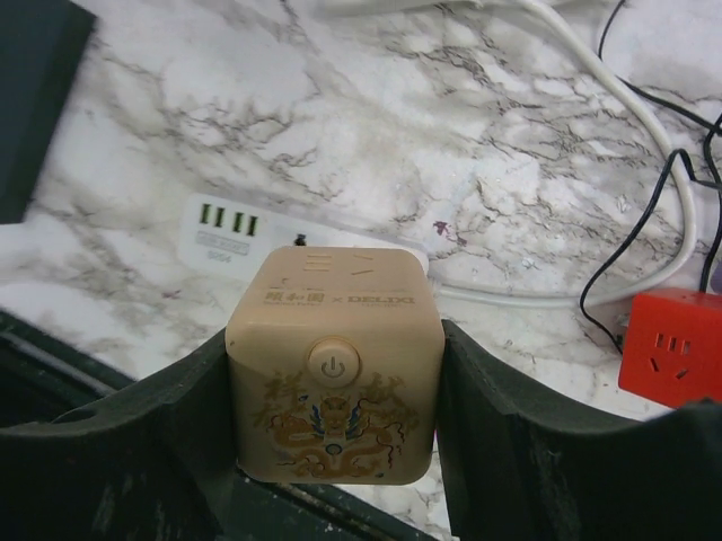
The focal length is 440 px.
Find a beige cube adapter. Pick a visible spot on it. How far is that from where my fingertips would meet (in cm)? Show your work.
Where the fingertips would meet: at (347, 331), depth ~ 14.9 cm
Beige cube adapter: at (334, 333), depth ~ 10.7 cm
Forward = object depth - fingertip depth = 10.7 - 14.9 = -4.2 cm
Right of the fingertips ~ -0.1 cm
Down from the fingertips ~ -0.5 cm
Distance = sqrt(forward**2 + right**2 + down**2) = sqrt((-4.2)**2 + (-0.1)**2 + (-0.5)**2) = 4.2 cm
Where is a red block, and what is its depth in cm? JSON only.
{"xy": [672, 344], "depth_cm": 23.9}
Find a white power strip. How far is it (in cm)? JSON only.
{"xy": [229, 237], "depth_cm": 27.9}
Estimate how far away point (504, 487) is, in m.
0.067
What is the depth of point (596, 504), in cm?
4.8
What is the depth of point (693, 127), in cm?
26.8
